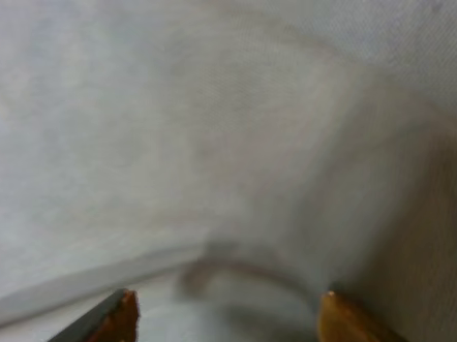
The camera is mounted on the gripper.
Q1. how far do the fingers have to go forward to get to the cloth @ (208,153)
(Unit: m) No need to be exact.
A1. 0.05 metres

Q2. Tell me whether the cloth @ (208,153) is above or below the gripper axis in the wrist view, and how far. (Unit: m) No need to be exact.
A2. Up 0.03 metres

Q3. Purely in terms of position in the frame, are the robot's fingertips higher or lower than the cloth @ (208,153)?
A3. Lower

